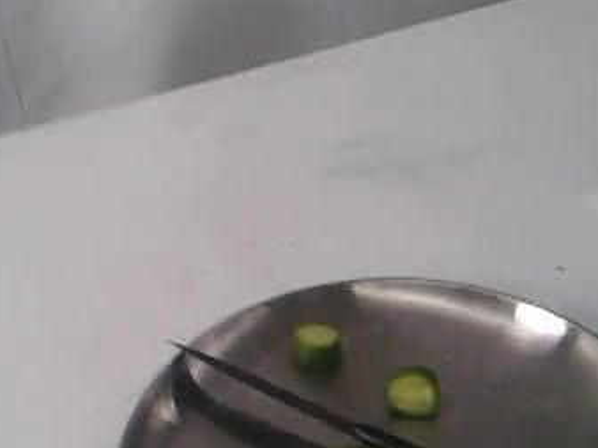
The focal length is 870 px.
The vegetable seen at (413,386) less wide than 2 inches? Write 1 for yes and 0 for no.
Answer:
1
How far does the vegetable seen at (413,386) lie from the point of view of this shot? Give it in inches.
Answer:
16.7 inches
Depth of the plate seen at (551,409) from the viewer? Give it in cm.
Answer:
42.3 centimeters
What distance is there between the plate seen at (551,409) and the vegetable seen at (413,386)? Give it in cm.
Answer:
6.7 centimeters
